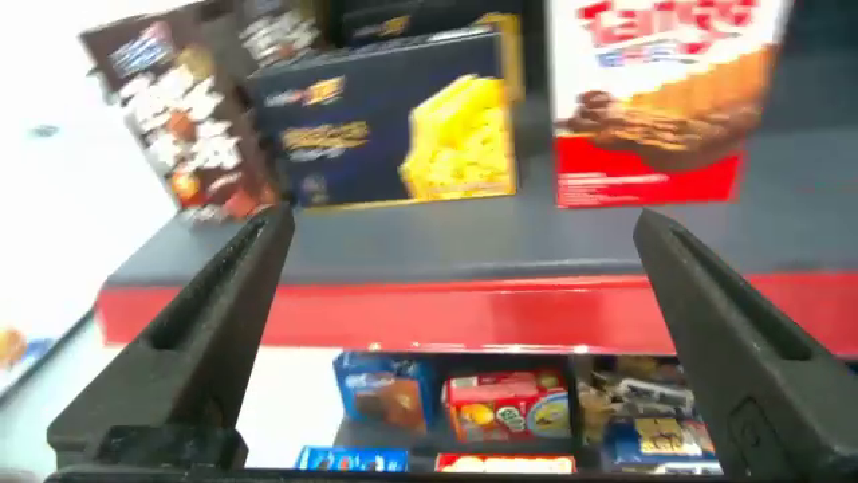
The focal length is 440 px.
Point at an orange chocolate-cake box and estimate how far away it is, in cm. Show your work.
Position in the image: (662, 62)
Endpoints: (553, 103), (762, 103)
Apparent span = 762 − 553 = 209 px
Physical span ≈ 10.1 cm
Depth = focal length × physical span ÷ apparent span = 440 × 10.1 ÷ 209 = 21.3 cm
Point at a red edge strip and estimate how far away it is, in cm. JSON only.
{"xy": [573, 314], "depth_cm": 23.3}
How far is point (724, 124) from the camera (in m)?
0.225
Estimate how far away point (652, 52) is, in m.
0.208
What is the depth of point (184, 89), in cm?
28.8
